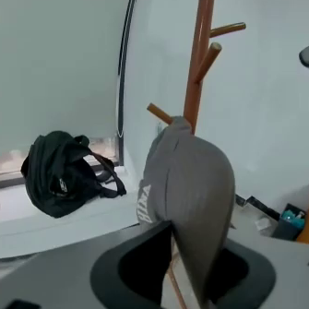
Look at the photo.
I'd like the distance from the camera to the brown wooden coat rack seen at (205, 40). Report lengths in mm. 211 mm
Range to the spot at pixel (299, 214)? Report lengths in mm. 535 mm
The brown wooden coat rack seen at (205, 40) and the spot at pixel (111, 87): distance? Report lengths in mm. 610 mm
